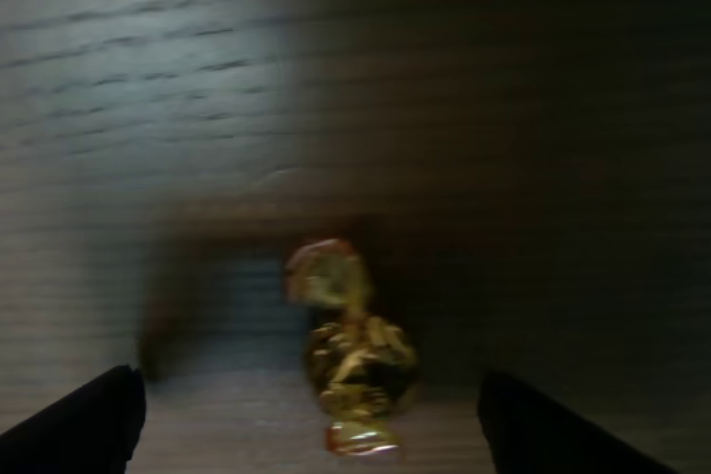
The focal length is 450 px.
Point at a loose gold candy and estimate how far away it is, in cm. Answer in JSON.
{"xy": [347, 355], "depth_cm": 8.1}
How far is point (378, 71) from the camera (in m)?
0.07
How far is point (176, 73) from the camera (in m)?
0.07
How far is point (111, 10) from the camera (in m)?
0.07
